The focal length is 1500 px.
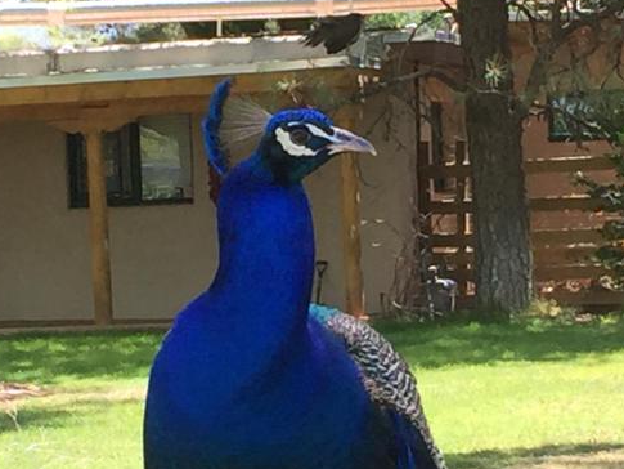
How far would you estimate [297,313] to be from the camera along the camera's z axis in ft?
10.5

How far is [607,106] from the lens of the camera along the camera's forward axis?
12617 millimetres

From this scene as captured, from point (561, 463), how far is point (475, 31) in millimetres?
7142

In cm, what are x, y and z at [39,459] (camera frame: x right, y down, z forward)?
(-139, 114, 760)

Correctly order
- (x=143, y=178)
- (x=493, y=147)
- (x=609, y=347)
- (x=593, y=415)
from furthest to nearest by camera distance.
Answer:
(x=143, y=178)
(x=493, y=147)
(x=609, y=347)
(x=593, y=415)

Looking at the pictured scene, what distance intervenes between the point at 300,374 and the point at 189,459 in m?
0.30

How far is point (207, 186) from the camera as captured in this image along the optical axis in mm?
16193

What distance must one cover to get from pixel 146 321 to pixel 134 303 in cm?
49

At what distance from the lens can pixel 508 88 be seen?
518 inches

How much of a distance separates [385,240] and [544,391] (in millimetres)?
6498

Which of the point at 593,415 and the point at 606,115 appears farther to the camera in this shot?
the point at 606,115

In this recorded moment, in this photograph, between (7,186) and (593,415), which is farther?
(7,186)

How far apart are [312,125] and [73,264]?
45.4ft

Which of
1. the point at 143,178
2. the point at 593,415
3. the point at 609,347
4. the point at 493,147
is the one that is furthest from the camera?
the point at 143,178

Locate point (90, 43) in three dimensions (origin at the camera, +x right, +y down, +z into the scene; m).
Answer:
(-2.35, -2.03, 15.91)

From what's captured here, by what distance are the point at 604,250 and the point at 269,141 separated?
11.8 meters

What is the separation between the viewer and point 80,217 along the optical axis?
16821mm

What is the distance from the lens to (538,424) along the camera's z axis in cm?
816

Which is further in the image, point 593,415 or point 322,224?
point 322,224

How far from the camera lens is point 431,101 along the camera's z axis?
54.5ft

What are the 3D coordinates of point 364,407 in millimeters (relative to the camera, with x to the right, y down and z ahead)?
(115, 378, 3282)

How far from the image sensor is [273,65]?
550 inches

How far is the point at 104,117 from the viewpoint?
14.9m
